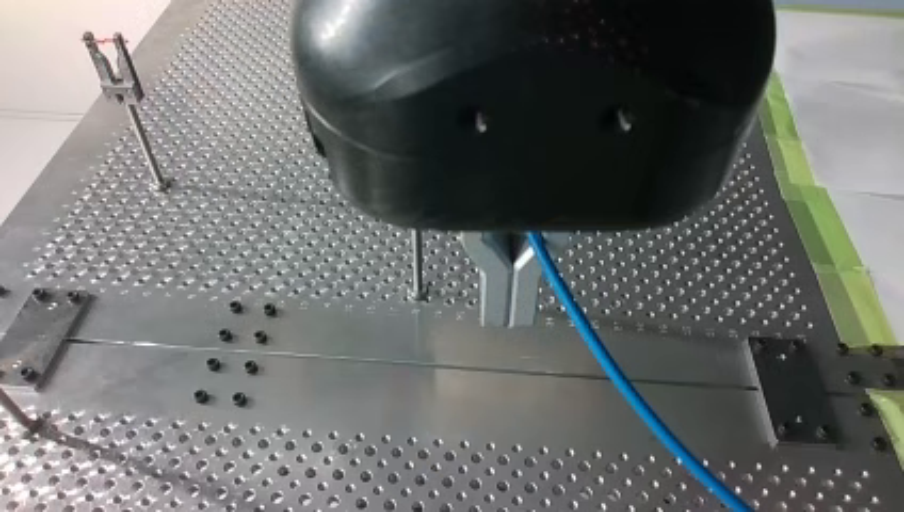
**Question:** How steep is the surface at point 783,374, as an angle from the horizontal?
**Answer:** 1 degree.

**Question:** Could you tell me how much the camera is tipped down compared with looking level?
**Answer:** 47 degrees.

